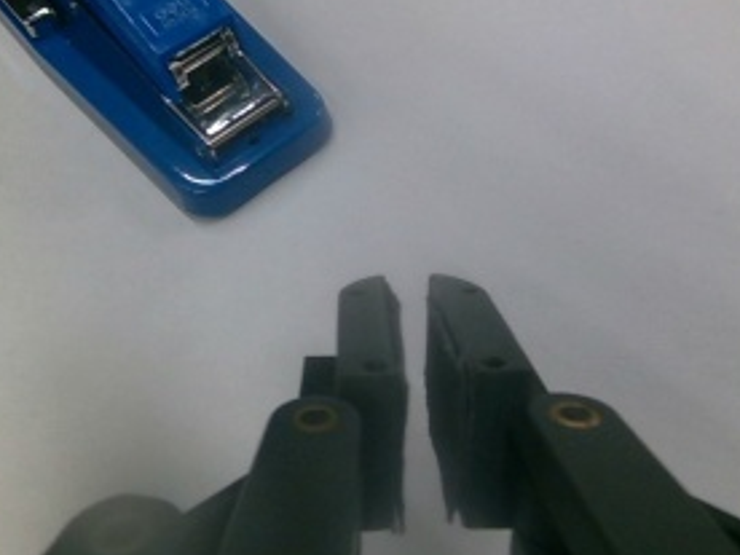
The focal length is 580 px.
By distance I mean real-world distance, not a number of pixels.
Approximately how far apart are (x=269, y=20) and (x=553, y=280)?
0.407 feet

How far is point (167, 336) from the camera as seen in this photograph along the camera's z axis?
0.472ft

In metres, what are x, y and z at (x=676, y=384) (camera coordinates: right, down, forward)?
(0.070, 0.025, 0.134)

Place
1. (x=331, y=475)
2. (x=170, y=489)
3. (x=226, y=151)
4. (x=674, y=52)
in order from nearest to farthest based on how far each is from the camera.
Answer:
(x=331, y=475) < (x=170, y=489) < (x=226, y=151) < (x=674, y=52)

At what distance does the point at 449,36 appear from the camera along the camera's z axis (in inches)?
7.26

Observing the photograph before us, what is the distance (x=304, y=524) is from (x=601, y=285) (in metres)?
0.113

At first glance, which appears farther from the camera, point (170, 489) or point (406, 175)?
point (406, 175)

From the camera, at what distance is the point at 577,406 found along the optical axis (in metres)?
0.073

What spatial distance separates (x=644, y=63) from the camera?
177 millimetres

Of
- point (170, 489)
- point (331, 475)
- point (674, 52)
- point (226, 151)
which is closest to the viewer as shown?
point (331, 475)

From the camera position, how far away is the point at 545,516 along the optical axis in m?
0.067

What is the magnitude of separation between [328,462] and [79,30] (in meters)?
0.165

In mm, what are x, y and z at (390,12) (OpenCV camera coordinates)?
(6, -86, 190)

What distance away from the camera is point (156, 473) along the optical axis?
0.425ft

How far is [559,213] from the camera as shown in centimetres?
15.5

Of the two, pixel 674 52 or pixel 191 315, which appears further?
pixel 674 52

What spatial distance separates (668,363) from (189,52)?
13.8cm

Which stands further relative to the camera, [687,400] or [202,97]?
[202,97]

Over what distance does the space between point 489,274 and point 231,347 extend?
2.62 inches

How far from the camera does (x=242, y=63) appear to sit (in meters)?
0.157

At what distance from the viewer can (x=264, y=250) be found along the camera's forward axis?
153mm

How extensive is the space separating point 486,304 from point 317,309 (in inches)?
2.48

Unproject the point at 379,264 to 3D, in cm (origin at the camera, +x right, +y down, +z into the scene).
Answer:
(0.2, -0.3, 15.1)
